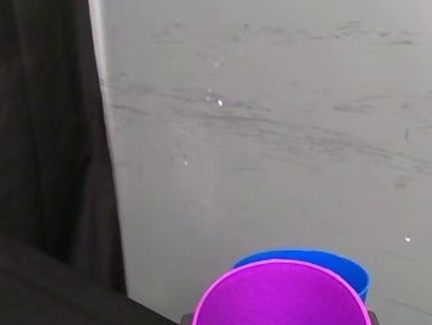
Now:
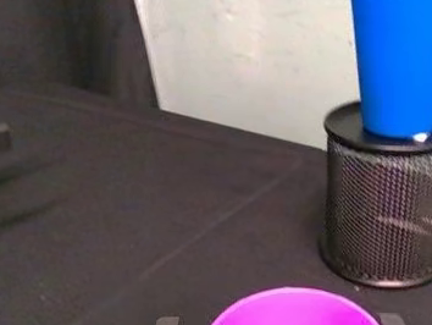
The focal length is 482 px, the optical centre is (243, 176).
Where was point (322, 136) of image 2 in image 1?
hidden
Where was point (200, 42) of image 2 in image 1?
[156, 181]
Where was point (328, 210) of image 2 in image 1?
out of view
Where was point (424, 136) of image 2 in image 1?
out of view
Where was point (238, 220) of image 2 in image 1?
out of view
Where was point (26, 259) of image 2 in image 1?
out of view
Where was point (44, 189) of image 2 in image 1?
out of view
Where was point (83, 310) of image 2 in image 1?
out of view
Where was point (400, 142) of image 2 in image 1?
out of view
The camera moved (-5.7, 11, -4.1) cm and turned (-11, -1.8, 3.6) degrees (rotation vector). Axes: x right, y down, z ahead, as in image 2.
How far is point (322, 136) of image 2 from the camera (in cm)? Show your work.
Same point in image 1: hidden, so can't triangulate
Estimated depth ≈ 84.3 cm
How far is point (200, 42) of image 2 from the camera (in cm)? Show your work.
Same point in image 1: (156, 181)
Lens distortion: small
Without the rotation = (156, 181) rotated by (11, 1.8, -3.6) degrees = (168, 93)
Disparity in y = 93 - 42 = 51 px
Pixels from centre = 93 - 176 = -83 px
Depth = (focal length * move down - pixels from centre * move ahead) / disparity = (482 * 11 - (-83) * (-4.1)) / 51 = (5302 - 340.3) / 51 = 4961.7 / 51 = 97.3 cm
